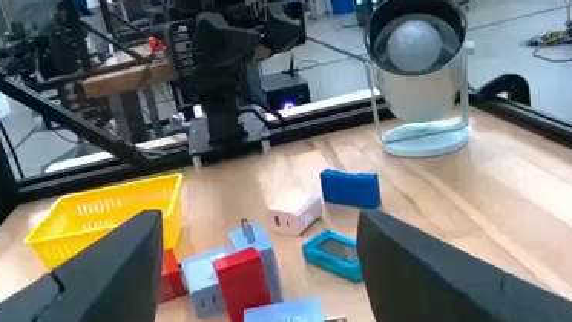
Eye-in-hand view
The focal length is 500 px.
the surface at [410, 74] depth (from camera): 61 centimetres.
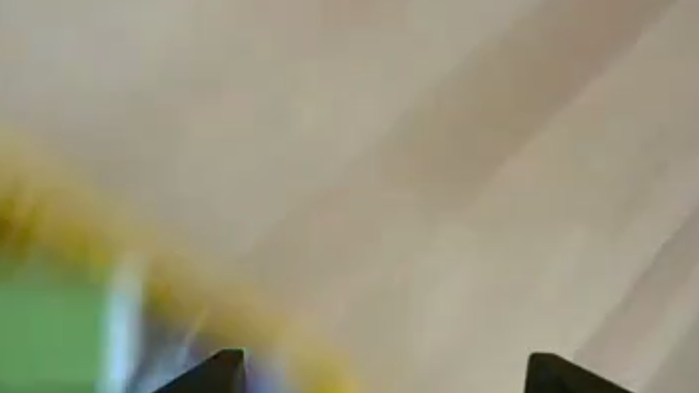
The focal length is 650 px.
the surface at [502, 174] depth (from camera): 29 centimetres.
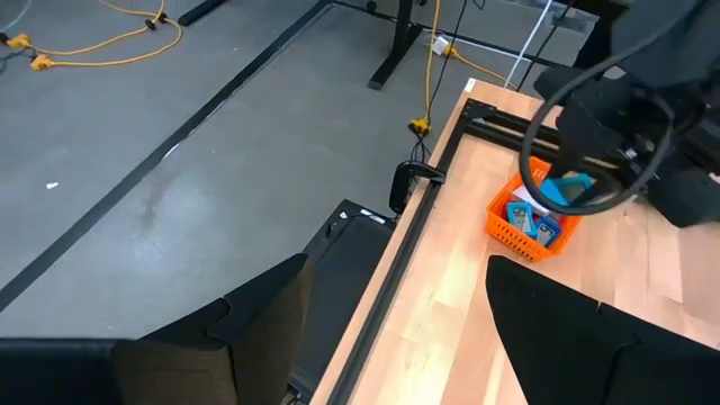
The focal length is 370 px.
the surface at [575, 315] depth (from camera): 7 centimetres.
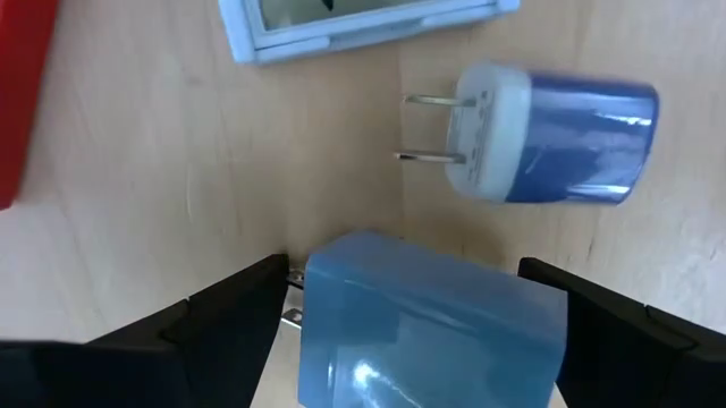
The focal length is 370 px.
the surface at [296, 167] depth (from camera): 9 centimetres.
